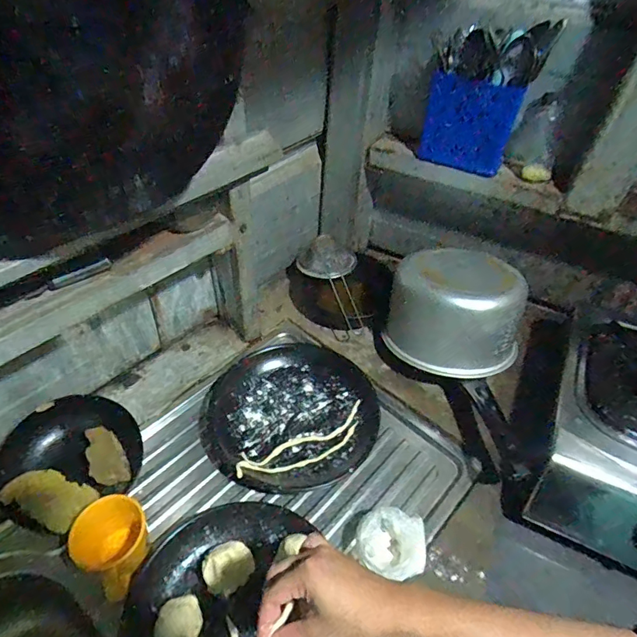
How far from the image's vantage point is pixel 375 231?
3.163ft

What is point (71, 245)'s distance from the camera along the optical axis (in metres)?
0.509

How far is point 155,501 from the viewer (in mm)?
645

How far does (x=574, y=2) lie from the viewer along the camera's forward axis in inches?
23.46

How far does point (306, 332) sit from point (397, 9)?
0.534 meters

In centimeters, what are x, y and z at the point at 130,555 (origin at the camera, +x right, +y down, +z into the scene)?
(-22.3, 28.1, 54.7)

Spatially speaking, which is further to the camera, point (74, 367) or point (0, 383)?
point (74, 367)

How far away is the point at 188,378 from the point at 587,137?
0.715 m

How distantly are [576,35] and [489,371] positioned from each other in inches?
18.99

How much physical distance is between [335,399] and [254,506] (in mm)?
219

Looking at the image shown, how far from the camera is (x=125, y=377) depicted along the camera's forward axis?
29.99 inches

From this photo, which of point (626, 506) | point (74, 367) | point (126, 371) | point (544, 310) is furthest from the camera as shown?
point (544, 310)

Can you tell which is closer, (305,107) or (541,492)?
(541,492)

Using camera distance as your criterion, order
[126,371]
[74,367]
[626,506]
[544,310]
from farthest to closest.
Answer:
[544,310] → [126,371] → [74,367] → [626,506]

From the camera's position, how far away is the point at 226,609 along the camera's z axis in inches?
21.33

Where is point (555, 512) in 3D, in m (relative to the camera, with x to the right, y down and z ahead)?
(0.320, 0.262, 0.623)

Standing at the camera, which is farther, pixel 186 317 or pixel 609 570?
pixel 186 317

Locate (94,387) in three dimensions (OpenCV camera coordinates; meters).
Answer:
(-0.346, 0.107, 0.714)

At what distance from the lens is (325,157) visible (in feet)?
2.774

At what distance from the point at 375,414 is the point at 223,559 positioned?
317mm

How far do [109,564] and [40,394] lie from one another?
0.853 feet

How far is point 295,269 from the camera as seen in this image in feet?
3.029

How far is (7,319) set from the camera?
494 mm
